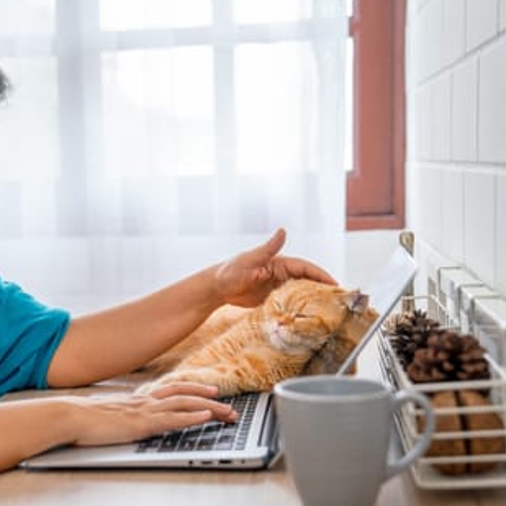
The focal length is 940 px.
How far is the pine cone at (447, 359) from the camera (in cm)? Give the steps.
Opposite edges: (405, 367), (488, 363)
Actual size: about 7.3 cm
Size in the image = sqrt((488 - 405)^2 + (367 - 363)^2) = 83 px
Depth = focal length * actual size / size in the image = 940 * 7.3 / 83 = 82.7 cm
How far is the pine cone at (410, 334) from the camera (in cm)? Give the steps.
Opposite edges: (437, 321), (400, 363)
Actual size: about 5.7 cm
Size in the image = sqrt((437 - 400)^2 + (363 - 321)^2) = 56 px
Depth = focal length * actual size / size in the image = 940 * 5.7 / 56 = 95.7 cm
